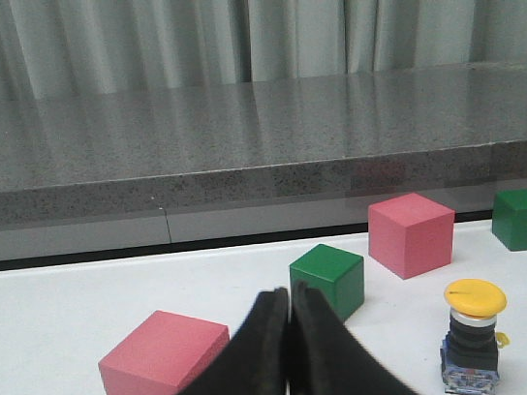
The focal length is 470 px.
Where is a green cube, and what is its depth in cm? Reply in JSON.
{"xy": [331, 270], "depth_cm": 40.4}
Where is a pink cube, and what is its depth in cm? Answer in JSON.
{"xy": [411, 227], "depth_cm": 44.8}
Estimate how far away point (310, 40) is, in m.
1.106
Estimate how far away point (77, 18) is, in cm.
106.6
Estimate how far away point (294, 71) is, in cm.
115.3
